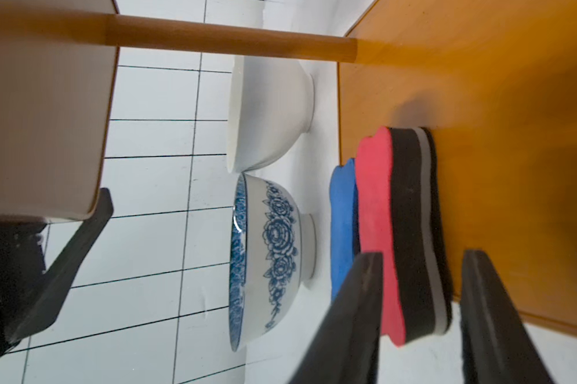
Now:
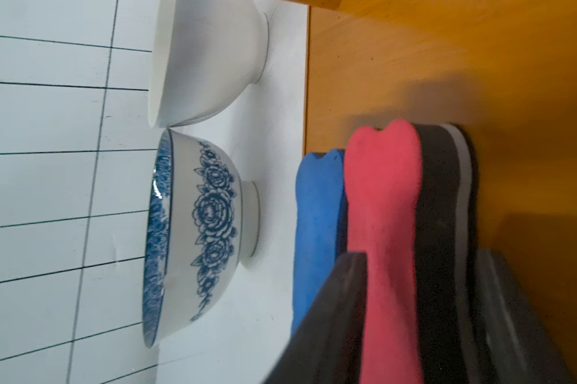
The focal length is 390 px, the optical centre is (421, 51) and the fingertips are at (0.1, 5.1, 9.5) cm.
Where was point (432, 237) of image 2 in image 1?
[402, 197]
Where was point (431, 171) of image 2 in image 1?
[399, 152]
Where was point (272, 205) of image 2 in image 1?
[323, 227]
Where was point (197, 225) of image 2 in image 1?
[266, 244]
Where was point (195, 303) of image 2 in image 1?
[269, 310]
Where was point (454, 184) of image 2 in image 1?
[418, 163]
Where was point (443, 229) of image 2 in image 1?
[411, 194]
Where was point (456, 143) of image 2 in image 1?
[419, 137]
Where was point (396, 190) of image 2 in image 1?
[381, 173]
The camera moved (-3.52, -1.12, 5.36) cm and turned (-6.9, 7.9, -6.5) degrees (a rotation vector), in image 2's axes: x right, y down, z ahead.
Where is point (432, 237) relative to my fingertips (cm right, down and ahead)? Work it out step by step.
Same point in image 1: (402, 197)
Lens distortion: small
Without the rotation = (402, 197) rotated by (6.9, -7.9, 6.5) degrees = (336, 142)
Parallax in x = 336 - 432 = -96 px
Pixels from centre = 336 - 421 = -85 px
Depth = (focal length × move right - pixels from centre × move ahead) / parallax = (390 × (-3.52) - (-85) × 5.36) / (-96) = (-1372.8 - (-455.6)) / (-96) = -917.2 / (-96) = 9.6 cm
Right of the camera ≈ 0.3 cm
Down from the camera ≈ 4.2 cm
Offset = (right, down, depth) - fingertips = (0.3, 4.2, 9.6) - (0.1, 5.1, 9.5) = (0.2, -0.9, 0.1) cm
If I closed now, would that point be between the fingertips? yes
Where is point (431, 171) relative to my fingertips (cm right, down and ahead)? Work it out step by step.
Same point in image 1: (399, 152)
Lens distortion: small
Without the rotation = (399, 152) rotated by (6.9, -7.9, 6.5) degrees = (337, 98)
Parallax in x = 337 - 431 = -94 px
Pixels from centre = 337 - 421 = -84 px
Depth = (focal length × move right - pixels from centre × move ahead) / parallax = (390 × (-3.52) - (-84) × 5.36) / (-94) = (-1372.8 - (-450.24)) / (-94) = -922.56 / (-94) = 9.8 cm
Right of the camera ≈ 0.2 cm
Down from the camera ≈ 2.8 cm
Offset = (right, down, depth) - fingertips = (0.2, 2.8, 9.8) - (0.1, 5.1, 9.5) = (0.1, -2.3, 0.3) cm
If I closed now, would that point be between the fingertips? no
